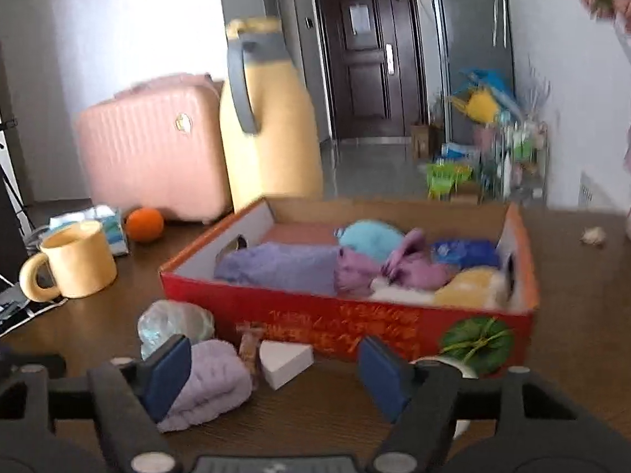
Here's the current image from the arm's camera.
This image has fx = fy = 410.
> How far do you reckon the jug at (270, 123) is from the mug at (76, 259), in centimetres? Number only.
31.0
> For the box at (331, 323) and the jug at (270, 123), which is farther from the camera?
jug
> Check whether the width of the jug at (270, 123) is under 22 cm.
yep
